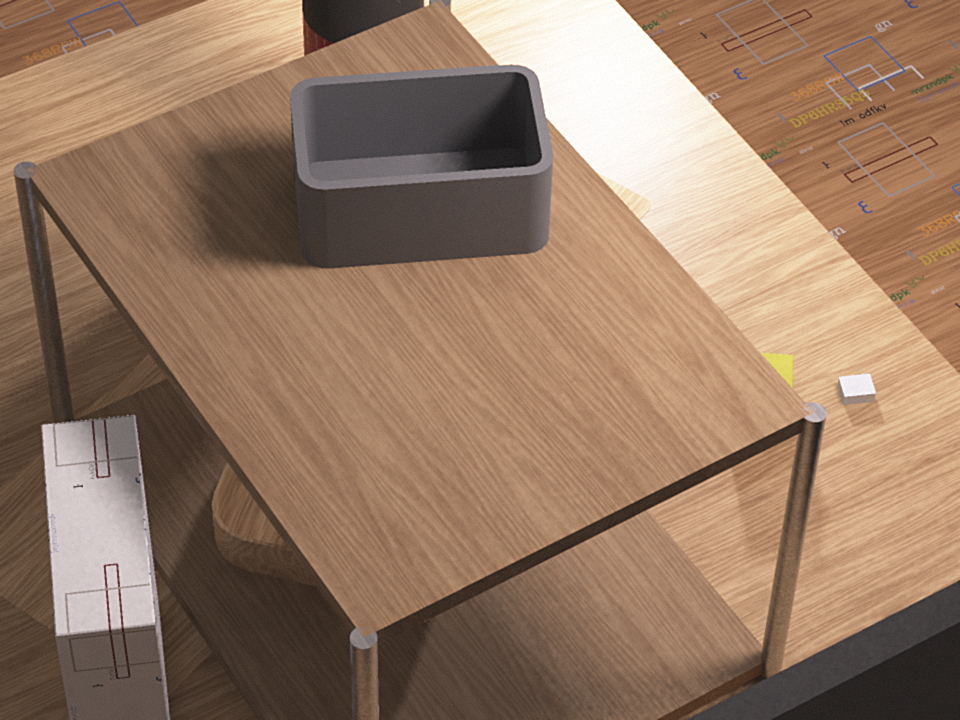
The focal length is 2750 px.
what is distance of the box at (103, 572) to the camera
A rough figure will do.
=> 1.6m
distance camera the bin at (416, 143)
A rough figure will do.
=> 1.7m
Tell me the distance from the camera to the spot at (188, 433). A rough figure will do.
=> 1.9m
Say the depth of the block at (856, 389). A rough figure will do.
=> 1.9m
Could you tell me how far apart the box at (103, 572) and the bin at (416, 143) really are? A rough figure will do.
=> 0.3m
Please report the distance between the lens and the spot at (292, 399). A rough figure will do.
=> 1.6m
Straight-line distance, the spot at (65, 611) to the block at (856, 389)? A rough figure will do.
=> 0.6m
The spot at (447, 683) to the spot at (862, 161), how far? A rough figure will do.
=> 1.4m
